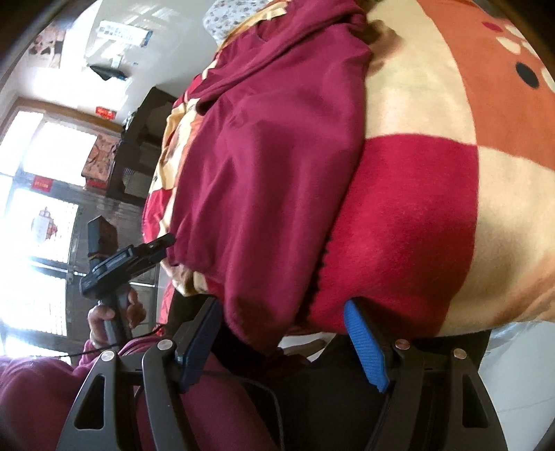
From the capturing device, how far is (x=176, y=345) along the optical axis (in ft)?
0.242

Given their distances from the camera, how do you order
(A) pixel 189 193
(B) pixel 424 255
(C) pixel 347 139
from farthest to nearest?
(A) pixel 189 193 → (C) pixel 347 139 → (B) pixel 424 255

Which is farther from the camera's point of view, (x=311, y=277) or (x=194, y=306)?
(x=194, y=306)

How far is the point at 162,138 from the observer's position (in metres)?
2.053

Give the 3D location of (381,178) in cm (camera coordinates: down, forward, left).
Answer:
(-4.0, 11.2, -6.1)

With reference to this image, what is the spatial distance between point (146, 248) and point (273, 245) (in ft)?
0.676

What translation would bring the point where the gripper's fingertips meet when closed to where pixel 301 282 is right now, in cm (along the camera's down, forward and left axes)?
(-1.2, 0.8, -1.4)

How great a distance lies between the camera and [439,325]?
0.279 ft

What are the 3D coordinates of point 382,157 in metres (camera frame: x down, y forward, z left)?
(-0.054, 0.114, -0.064)

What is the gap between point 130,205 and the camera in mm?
2022

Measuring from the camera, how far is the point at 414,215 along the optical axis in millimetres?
95

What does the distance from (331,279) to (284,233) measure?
0.047 meters

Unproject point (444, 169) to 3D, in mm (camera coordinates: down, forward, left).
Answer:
(-41, 85, -91)

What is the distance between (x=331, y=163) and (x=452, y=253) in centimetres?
9.1

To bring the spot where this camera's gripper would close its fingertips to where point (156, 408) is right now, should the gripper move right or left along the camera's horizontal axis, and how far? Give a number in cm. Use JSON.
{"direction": "left", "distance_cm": 3.7}

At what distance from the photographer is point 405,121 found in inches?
4.11

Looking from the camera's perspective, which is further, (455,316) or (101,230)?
(101,230)

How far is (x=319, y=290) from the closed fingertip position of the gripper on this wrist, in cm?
2.7

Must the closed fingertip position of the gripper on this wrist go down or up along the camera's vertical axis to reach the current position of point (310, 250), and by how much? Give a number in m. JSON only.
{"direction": "up", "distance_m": 0.033}

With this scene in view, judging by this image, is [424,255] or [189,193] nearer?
[424,255]

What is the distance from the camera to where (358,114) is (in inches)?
5.00

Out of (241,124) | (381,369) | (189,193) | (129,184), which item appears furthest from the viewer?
(129,184)

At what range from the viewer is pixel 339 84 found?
0.140 metres

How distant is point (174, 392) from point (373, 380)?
75mm

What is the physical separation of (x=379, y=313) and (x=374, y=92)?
160mm

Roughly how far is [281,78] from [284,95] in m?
0.041

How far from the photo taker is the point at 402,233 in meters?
0.097
